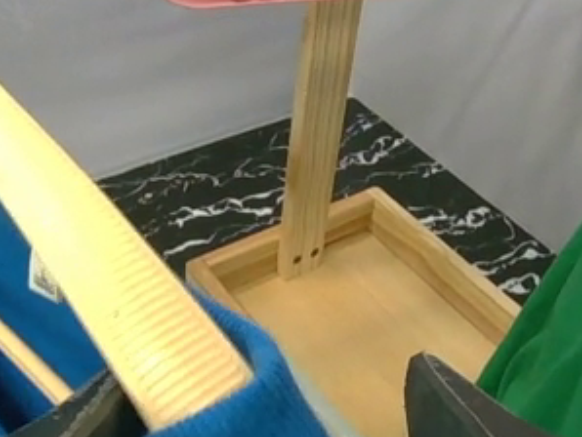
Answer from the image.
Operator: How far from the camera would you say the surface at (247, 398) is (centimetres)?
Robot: 11.3 cm
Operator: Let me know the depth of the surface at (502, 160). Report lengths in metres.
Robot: 0.875 m
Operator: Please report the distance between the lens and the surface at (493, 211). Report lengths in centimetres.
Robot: 90.0 cm
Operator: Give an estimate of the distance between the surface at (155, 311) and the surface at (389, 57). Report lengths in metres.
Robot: 0.899 m
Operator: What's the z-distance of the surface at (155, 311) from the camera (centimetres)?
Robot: 11.9 cm
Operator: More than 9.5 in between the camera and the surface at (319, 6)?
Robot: Yes
